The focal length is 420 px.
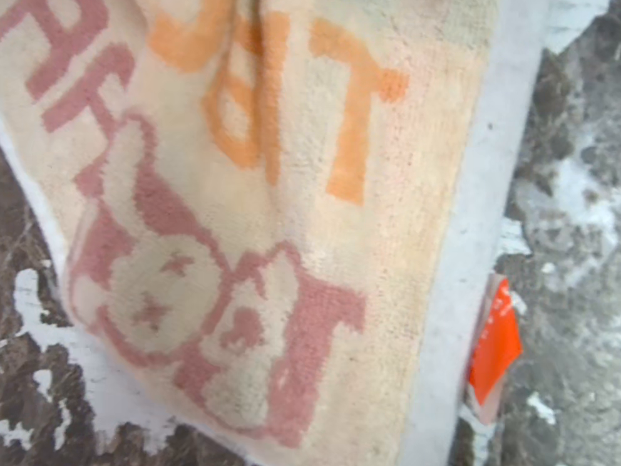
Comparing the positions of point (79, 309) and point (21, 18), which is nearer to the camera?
point (79, 309)

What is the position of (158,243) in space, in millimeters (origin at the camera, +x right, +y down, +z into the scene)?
(-42, 3, 117)

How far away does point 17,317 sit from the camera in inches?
6.05

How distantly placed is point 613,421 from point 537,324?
2.9 cm

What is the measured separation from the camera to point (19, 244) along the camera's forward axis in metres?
0.158

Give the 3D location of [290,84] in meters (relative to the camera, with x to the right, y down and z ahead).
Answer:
(-0.005, -0.036, 0.116)

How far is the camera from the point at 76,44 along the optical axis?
6.28 inches

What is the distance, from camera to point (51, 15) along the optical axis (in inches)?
6.43

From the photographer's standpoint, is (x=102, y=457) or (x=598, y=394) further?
(x=102, y=457)

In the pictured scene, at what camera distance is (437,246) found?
0.119 metres

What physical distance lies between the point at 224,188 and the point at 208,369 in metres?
0.048

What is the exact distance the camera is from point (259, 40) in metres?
0.127

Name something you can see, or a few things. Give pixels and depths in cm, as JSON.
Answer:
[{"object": "small orange tag", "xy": [494, 341], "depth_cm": 11.2}]

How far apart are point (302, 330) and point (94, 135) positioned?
3.96 inches

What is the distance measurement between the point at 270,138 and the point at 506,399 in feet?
0.308

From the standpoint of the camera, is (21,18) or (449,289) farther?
(21,18)

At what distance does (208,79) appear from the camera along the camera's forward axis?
121mm

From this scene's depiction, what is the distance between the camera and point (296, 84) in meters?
0.116
